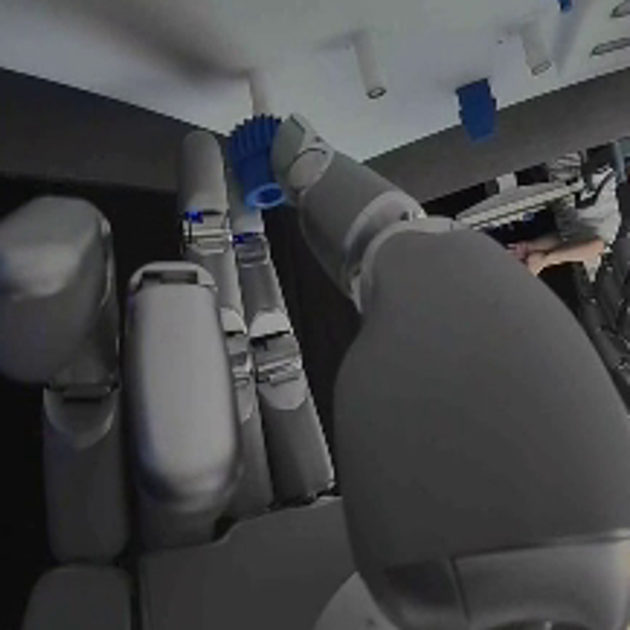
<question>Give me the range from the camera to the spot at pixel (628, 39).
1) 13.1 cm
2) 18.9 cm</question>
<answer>1) 13.1 cm</answer>
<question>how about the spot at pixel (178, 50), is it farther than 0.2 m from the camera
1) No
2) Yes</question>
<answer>1) No</answer>
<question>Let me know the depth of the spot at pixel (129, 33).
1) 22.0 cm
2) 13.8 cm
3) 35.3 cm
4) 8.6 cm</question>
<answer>4) 8.6 cm</answer>
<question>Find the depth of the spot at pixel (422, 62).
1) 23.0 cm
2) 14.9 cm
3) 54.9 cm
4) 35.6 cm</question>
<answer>2) 14.9 cm</answer>
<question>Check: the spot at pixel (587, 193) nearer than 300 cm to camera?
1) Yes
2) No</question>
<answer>1) Yes</answer>
